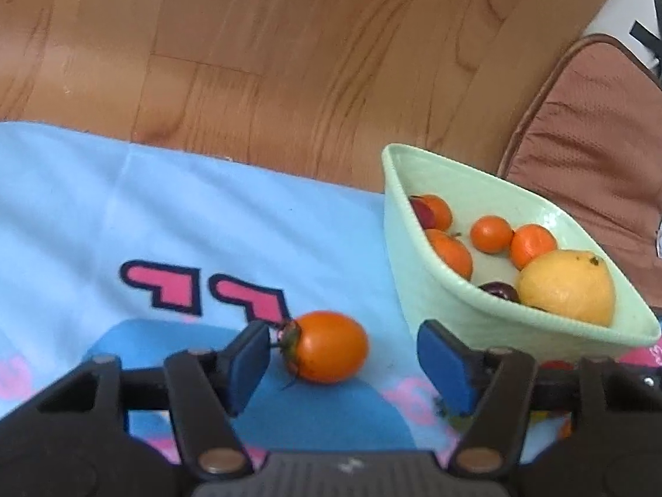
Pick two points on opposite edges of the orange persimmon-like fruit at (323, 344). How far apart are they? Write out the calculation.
Physical span ≈ 2.9 cm
Edge pixels: (323, 310), (323, 383)
Span in the image = 383 − 310 = 73 px
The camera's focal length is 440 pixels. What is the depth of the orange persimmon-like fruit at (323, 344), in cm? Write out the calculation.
Distance from the camera = focal length × physical span / span in the image = 440 × 2.9 / 73 = 17.5 cm
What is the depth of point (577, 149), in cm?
43.2
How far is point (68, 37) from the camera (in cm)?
25.8
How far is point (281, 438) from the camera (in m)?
0.144
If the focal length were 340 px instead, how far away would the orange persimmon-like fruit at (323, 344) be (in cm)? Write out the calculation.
Distance from the camera = focal length × physical span / span in the image = 340 × 2.9 / 73 = 13.5 cm
